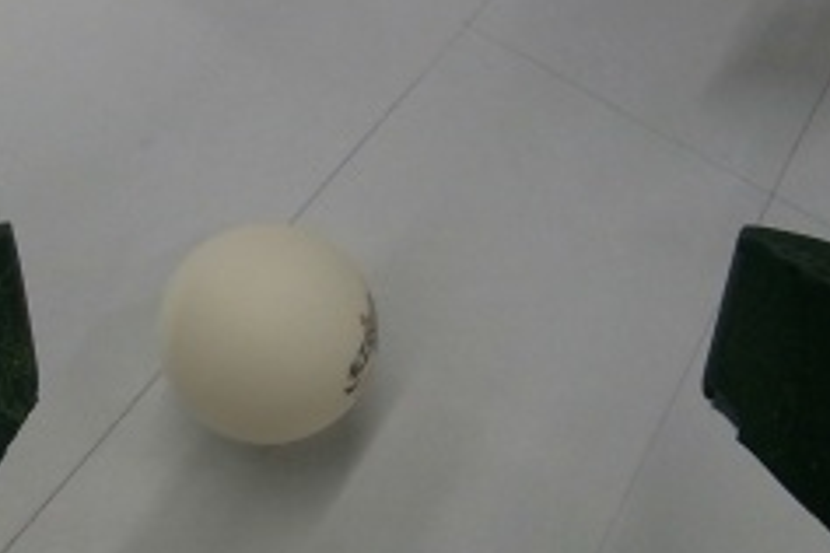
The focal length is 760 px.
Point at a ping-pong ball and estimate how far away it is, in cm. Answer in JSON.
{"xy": [267, 302], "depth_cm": 12.4}
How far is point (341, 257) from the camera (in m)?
0.134
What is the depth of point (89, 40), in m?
0.196
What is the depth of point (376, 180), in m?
0.184
